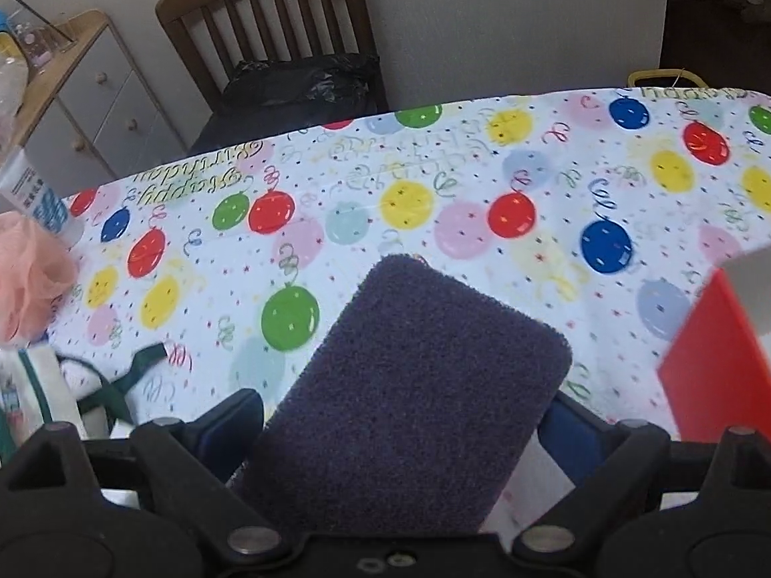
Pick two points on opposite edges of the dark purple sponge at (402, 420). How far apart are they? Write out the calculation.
Physical span ≈ 5.8 cm
Endpoints: (306, 366), (507, 479)
Span in pixels = √((507 − 306)² + (479 − 366)²) = 231 px
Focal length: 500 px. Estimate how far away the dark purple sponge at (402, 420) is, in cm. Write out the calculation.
Distance = focal length × physical span / span in pixels = 500 × 5.8 / 231 = 12.6 cm
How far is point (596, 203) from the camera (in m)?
0.35
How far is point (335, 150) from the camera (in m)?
0.44
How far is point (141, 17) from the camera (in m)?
0.90
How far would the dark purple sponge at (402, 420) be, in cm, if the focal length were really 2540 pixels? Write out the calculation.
Distance = focal length × physical span / span in pixels = 2540 × 5.8 / 231 = 63.8 cm
